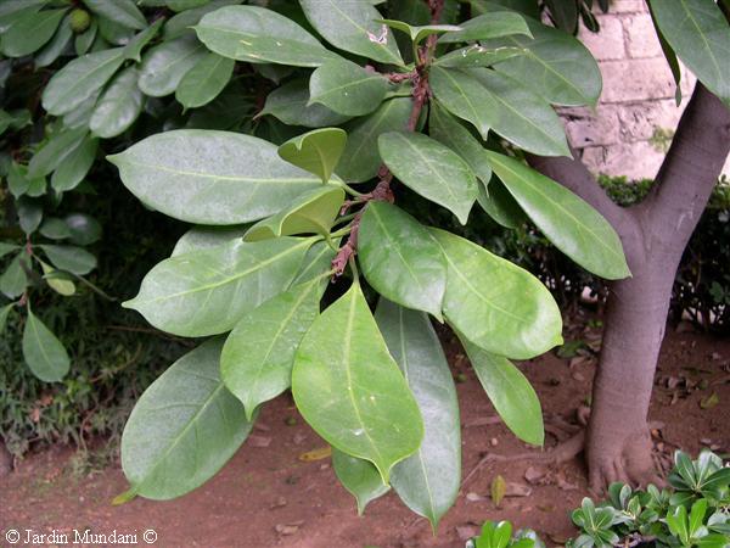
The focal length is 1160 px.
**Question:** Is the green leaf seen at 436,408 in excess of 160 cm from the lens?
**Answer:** No.

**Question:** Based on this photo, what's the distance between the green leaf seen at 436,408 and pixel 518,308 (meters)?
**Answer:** 0.092 m.

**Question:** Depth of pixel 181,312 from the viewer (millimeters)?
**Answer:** 735 mm.

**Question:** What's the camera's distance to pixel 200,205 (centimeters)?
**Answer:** 76.5 cm.

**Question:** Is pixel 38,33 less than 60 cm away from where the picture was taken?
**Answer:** No.

